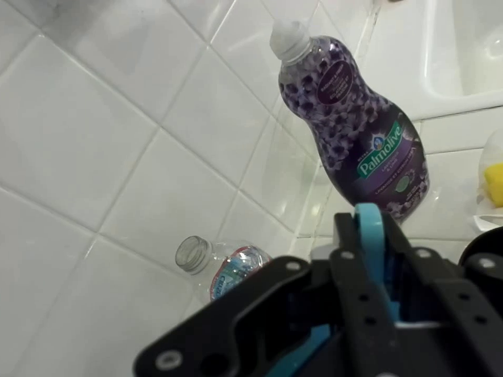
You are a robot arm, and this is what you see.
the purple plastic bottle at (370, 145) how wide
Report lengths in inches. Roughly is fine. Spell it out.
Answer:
three inches
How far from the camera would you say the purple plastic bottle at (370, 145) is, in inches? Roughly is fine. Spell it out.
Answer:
fourteen inches
